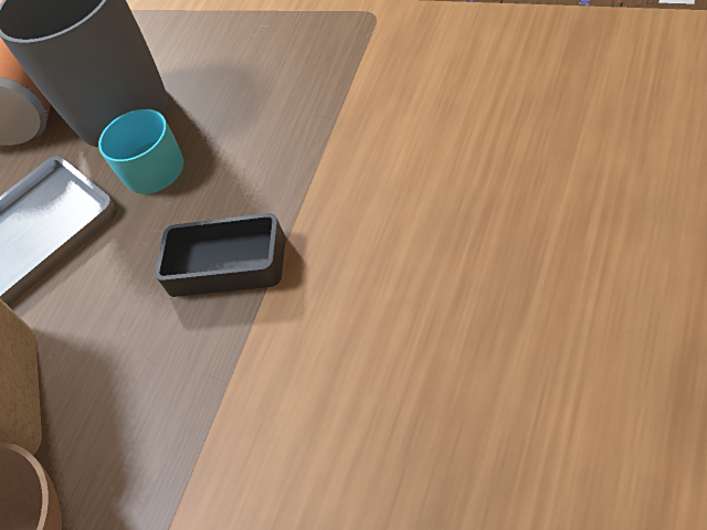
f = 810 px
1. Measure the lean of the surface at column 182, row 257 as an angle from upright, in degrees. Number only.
90
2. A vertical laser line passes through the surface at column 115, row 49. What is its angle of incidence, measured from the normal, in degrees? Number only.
89
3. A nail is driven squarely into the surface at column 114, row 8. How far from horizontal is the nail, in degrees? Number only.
0
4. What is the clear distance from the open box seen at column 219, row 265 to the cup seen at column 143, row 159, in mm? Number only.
52
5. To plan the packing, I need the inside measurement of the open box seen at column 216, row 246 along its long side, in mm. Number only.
67
